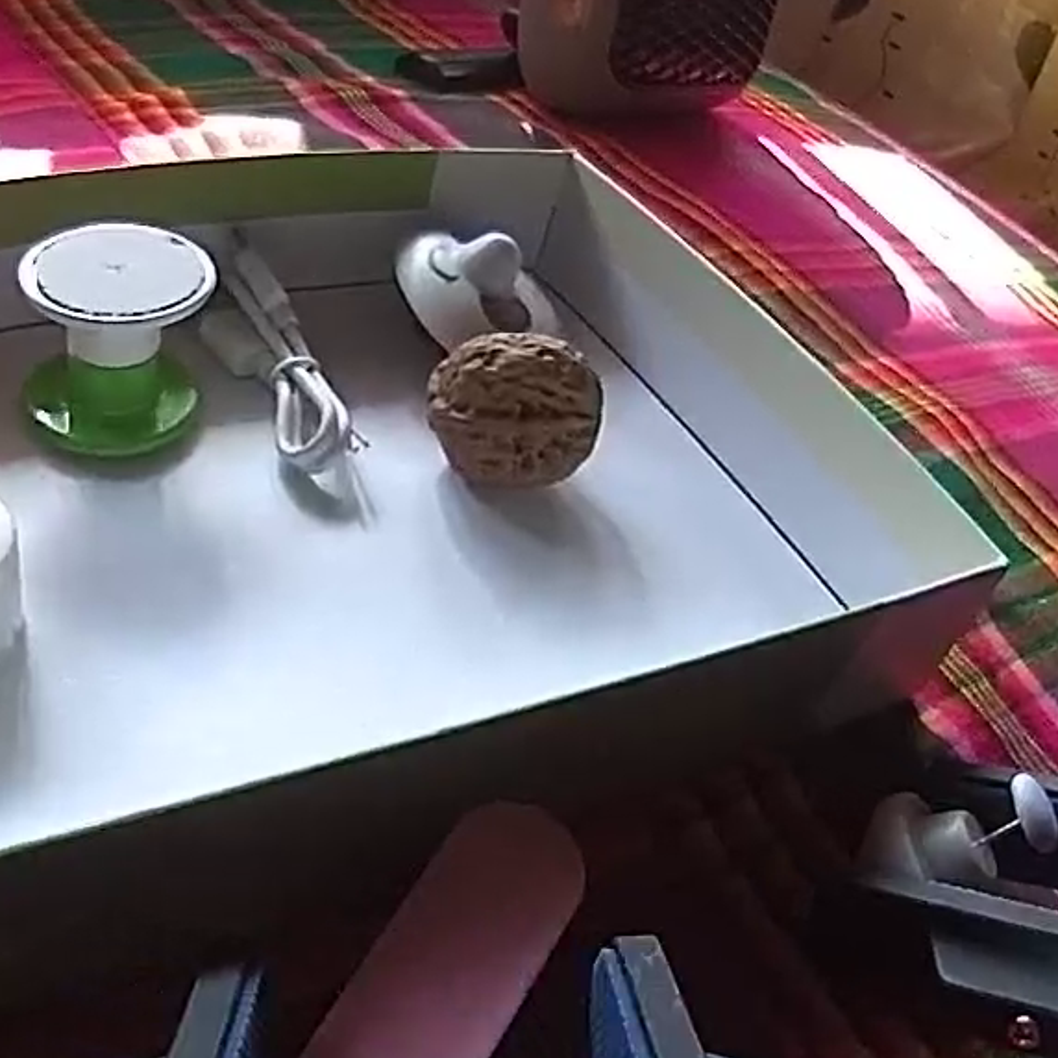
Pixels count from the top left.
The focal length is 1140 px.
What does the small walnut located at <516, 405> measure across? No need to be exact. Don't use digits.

Three centimetres.

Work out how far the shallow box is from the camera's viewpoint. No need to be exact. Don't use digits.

Seventeen centimetres.

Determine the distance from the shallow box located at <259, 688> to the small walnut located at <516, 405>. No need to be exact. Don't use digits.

Seven centimetres.

